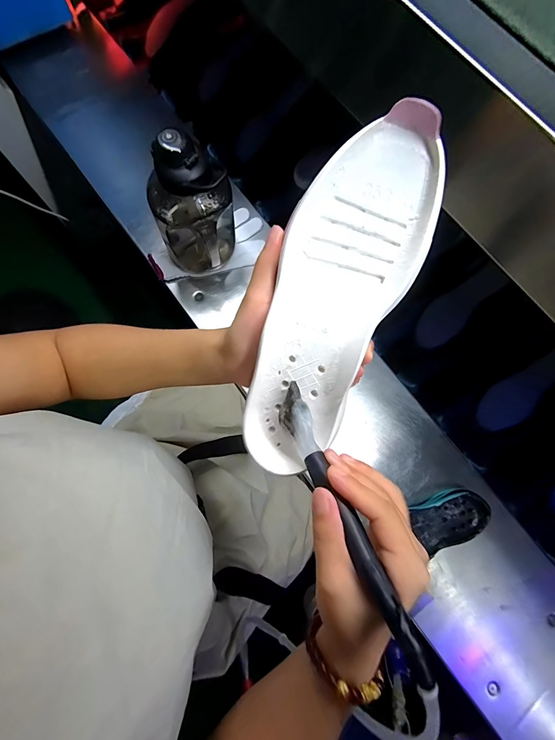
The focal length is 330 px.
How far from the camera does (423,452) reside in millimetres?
578

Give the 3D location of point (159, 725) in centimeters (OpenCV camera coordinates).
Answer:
(-6.5, 19.7, 18.4)

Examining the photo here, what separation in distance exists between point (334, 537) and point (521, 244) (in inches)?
29.35

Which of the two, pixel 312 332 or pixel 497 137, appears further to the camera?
pixel 497 137

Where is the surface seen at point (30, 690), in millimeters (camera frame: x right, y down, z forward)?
(-103, 134, 139)

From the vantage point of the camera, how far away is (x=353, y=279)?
0.766 feet

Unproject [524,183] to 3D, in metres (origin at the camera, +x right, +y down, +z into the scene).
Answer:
(0.456, -0.344, 0.614)

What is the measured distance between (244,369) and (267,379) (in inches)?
0.79

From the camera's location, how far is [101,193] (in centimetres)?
66.1

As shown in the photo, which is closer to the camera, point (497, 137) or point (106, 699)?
point (106, 699)

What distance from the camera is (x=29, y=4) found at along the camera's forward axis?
78.0 cm

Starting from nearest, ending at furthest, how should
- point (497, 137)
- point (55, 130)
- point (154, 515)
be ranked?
point (154, 515) → point (497, 137) → point (55, 130)

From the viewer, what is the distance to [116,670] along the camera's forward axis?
0.169 meters

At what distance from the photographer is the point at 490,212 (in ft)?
2.188

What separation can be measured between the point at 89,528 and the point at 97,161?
0.772m

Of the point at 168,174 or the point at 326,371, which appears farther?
the point at 168,174

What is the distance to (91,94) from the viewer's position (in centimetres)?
75.4

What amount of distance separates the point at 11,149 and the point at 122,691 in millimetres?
1271

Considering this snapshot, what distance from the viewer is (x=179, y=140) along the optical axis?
439 millimetres

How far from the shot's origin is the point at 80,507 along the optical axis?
195 millimetres

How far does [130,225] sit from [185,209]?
0.470 ft

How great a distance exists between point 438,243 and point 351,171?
636mm

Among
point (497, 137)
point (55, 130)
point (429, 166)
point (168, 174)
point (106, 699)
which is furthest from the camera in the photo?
point (55, 130)
